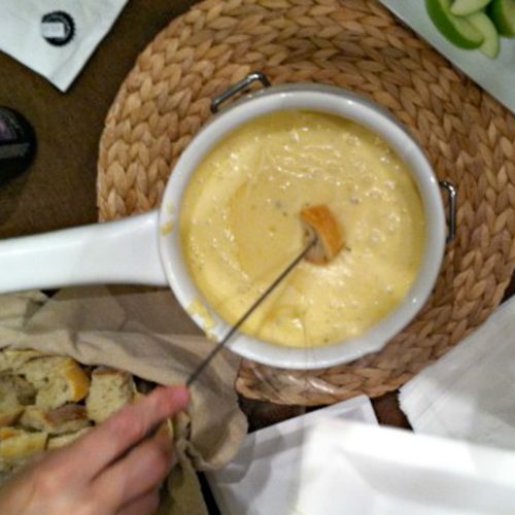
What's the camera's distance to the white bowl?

84.7cm

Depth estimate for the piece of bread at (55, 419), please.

93.0cm

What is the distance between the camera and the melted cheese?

87.2cm

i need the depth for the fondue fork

87.7cm

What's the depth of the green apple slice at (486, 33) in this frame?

87.0cm

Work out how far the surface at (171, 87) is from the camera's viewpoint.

91.0cm

